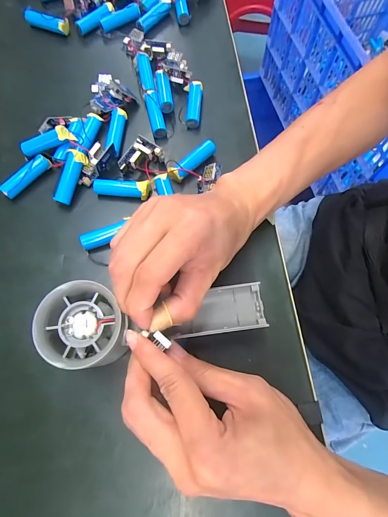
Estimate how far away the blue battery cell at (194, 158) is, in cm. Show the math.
Endpoints: (171, 178), (215, 145)
Actual size ≈ 5.4 cm
Size in the image = sqrt((215 - 171)^2 + (178 - 145)^2) = 55 px
Focal length ≈ 300 px
Distance from the camera = focal length * actual size / size in the image = 300 * 5.4 / 55 = 29.5 cm
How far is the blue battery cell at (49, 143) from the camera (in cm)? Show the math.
Endpoints: (21, 150), (71, 132)
Actual size ≈ 5.2 cm
Size in the image = sqrt((71 - 21)^2 + (150 - 132)^2) = 53 px
Distance from the camera = focal length * actual size / size in the image = 300 * 5.2 / 53 = 29.4 cm
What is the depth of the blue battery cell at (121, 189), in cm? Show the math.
Endpoints: (92, 188), (150, 190)
Actual size ≈ 5.5 cm
Size in the image = sqrt((150 - 92)^2 + (190 - 188)^2) = 58 px
Distance from the camera = focal length * actual size / size in the image = 300 * 5.5 / 58 = 28.4 cm
